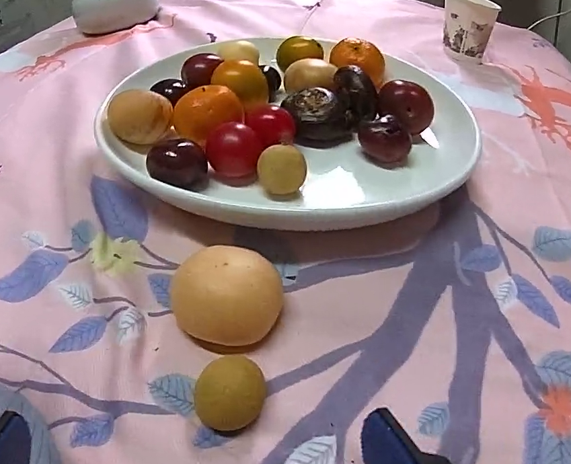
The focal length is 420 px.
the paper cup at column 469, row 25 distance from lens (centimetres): 41
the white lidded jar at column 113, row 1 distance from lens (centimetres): 51
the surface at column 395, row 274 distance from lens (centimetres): 20
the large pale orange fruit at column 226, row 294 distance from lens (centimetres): 15
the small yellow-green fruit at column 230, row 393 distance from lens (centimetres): 13
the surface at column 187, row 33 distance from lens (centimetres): 48
